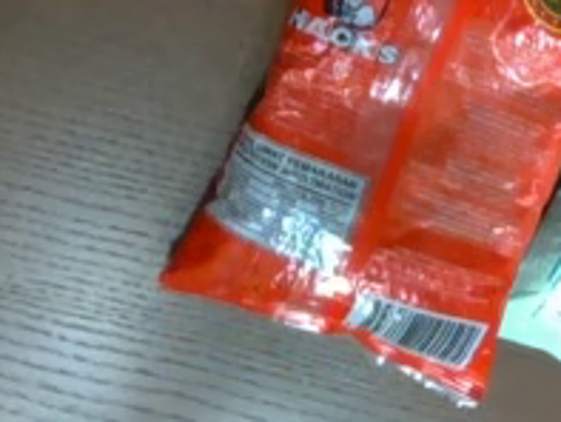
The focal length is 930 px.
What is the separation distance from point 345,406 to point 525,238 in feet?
0.304

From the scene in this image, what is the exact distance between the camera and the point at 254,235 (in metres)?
0.276

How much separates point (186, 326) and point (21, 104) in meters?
0.090

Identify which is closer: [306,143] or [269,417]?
[306,143]

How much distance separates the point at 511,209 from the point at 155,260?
11.7cm

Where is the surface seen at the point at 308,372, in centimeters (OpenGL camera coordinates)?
(1.0, -5.5, -32.2)

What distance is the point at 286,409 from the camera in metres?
0.325

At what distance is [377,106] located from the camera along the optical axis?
26.4 centimetres

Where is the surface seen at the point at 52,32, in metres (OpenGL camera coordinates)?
(-0.070, 0.055, -0.289)

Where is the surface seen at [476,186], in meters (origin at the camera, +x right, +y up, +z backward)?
(0.058, 0.007, -0.271)

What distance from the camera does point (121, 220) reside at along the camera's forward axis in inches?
12.05

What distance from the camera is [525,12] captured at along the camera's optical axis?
0.838 ft

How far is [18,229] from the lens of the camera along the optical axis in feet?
1.005

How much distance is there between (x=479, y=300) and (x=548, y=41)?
81 mm

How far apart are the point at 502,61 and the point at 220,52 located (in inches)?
3.47

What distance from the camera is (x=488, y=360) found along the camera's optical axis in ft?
0.965

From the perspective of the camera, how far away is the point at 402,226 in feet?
0.896

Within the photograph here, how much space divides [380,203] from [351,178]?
1.1 centimetres

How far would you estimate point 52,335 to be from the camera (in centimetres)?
31.6

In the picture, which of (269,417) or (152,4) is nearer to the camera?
(152,4)
